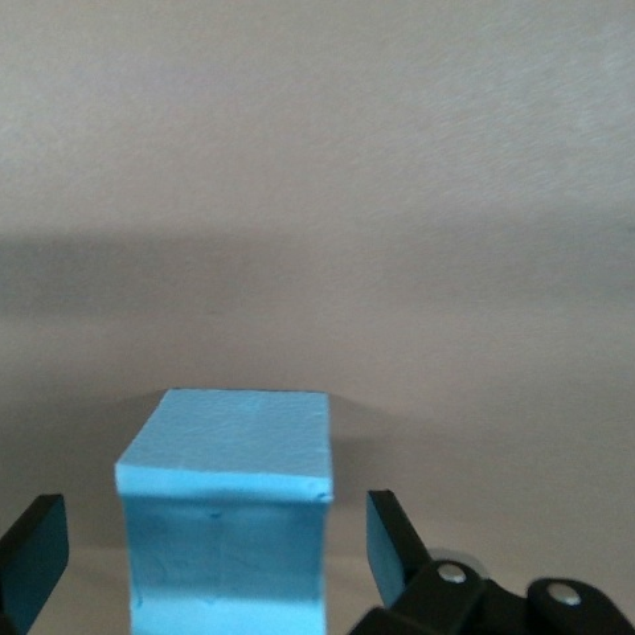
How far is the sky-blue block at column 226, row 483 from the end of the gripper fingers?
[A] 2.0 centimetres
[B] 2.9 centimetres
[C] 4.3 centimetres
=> [C] 4.3 centimetres
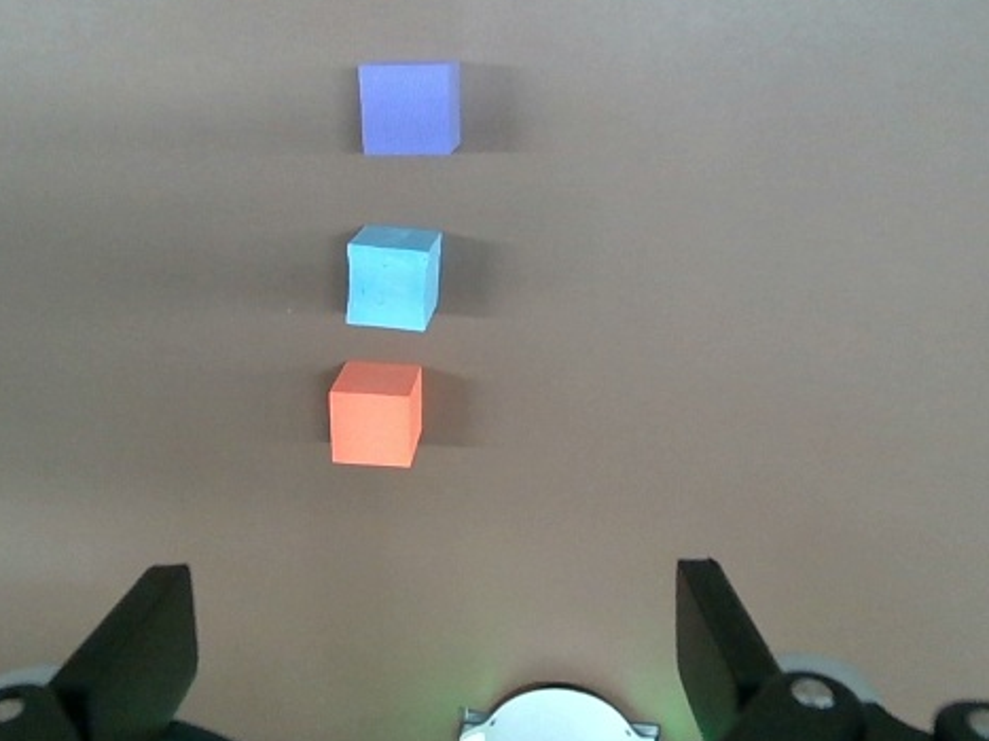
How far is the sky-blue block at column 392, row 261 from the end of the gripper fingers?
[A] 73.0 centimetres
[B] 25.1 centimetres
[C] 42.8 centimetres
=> [C] 42.8 centimetres
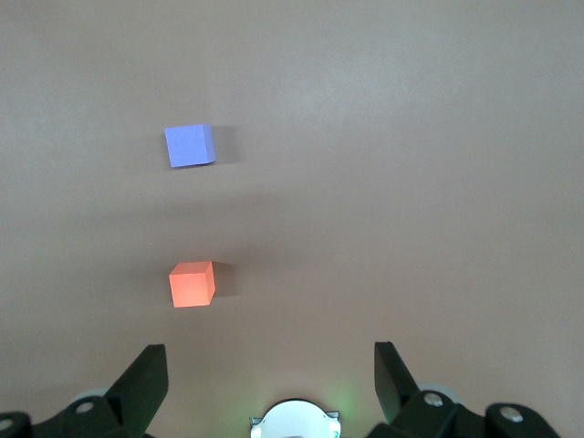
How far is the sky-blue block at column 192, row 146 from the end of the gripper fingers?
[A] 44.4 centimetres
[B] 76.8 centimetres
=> [A] 44.4 centimetres
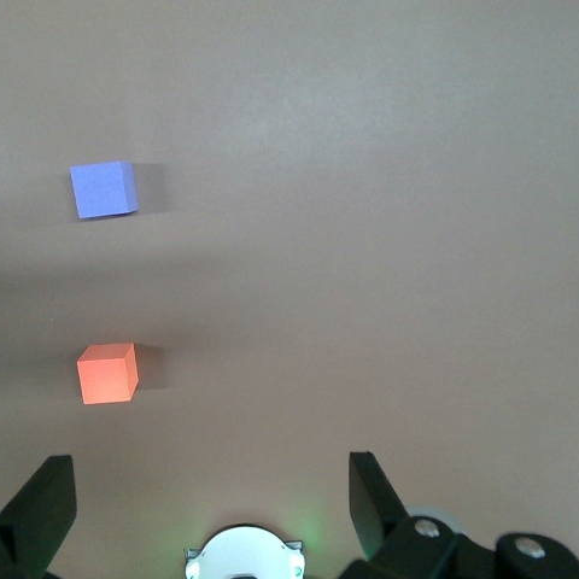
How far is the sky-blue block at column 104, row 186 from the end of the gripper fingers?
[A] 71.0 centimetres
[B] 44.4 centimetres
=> [B] 44.4 centimetres
